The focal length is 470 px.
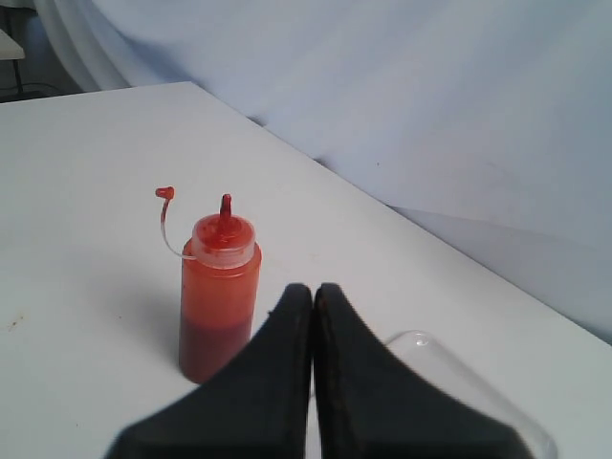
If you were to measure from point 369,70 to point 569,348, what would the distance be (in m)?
0.494

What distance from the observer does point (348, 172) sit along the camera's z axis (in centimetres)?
88.2

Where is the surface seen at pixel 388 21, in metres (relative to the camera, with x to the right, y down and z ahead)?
(0.125, -0.283, 0.710)

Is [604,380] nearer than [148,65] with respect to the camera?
Yes

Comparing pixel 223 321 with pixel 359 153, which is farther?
pixel 359 153

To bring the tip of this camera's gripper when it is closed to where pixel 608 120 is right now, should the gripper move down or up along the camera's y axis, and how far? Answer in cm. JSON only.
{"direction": "up", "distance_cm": 13.6}

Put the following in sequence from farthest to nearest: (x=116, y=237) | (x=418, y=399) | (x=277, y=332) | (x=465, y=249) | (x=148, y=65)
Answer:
(x=148, y=65), (x=465, y=249), (x=116, y=237), (x=277, y=332), (x=418, y=399)

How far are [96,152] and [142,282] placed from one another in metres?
0.346

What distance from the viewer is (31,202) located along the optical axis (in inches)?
26.64

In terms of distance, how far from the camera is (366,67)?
76.9cm

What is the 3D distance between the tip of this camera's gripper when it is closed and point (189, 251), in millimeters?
312

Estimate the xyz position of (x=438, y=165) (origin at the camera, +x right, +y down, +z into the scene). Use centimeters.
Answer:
(20.7, -6.9, 73.3)

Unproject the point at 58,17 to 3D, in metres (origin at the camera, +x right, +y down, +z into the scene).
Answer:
(-0.795, -0.622, 1.537)

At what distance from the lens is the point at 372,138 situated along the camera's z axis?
0.810 m

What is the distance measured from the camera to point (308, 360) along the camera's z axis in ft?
0.319

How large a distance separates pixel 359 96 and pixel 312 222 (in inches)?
9.13

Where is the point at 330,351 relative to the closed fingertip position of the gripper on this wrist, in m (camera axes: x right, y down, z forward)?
(0.003, -0.009, -0.036)

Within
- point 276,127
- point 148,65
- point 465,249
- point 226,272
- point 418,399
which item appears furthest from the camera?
point 148,65

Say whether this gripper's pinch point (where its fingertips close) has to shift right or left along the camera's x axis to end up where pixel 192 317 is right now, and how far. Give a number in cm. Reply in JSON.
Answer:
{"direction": "left", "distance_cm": 10.4}

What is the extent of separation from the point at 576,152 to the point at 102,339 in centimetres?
59.0

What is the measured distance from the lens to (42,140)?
82.9 centimetres

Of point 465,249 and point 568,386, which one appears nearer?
point 568,386

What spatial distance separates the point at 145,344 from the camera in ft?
1.660

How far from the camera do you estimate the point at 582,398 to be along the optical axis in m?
0.550

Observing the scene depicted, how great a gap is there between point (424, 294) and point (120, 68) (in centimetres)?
110.8

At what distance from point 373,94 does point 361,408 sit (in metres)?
0.754

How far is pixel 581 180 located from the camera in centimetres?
59.0
